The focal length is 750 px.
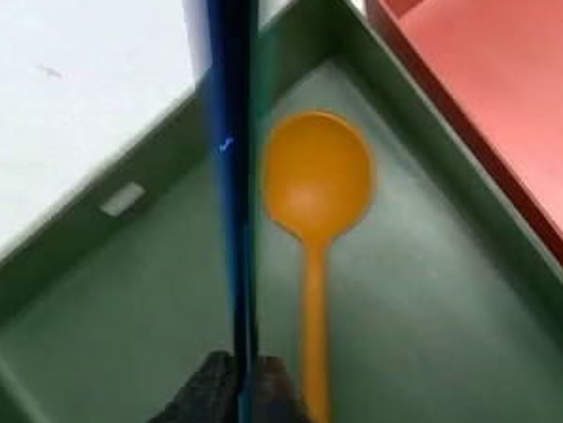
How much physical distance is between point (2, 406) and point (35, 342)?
2.7 cm

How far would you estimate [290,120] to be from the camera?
274 millimetres

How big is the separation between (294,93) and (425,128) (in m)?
0.059

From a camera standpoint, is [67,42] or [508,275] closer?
[508,275]

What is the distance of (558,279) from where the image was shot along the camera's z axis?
0.674 feet

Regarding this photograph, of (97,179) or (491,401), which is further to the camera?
(491,401)

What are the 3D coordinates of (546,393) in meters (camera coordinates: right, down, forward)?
(0.093, 0.064, 0.255)

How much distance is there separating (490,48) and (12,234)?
19.1 centimetres

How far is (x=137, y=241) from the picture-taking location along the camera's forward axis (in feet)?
0.917

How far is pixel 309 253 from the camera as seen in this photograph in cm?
26.9

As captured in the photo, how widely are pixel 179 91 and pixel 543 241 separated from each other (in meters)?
0.142

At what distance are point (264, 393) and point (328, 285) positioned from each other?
0.154m

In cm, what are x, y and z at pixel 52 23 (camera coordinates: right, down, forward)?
(-8.9, -7.2, 29.4)

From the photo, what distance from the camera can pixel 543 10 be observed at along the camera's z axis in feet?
0.883

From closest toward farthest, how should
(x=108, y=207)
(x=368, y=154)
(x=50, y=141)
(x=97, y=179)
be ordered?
(x=97, y=179)
(x=108, y=207)
(x=368, y=154)
(x=50, y=141)

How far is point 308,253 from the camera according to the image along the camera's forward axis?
26.9 centimetres

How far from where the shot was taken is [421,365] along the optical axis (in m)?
0.262

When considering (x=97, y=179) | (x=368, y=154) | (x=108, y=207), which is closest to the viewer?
(x=97, y=179)

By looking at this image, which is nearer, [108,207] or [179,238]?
[108,207]

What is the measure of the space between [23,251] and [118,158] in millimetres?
44

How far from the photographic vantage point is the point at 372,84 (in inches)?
10.53

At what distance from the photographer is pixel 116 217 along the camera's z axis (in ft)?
0.862

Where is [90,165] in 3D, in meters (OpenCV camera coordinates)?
(-0.073, -0.017, 0.286)
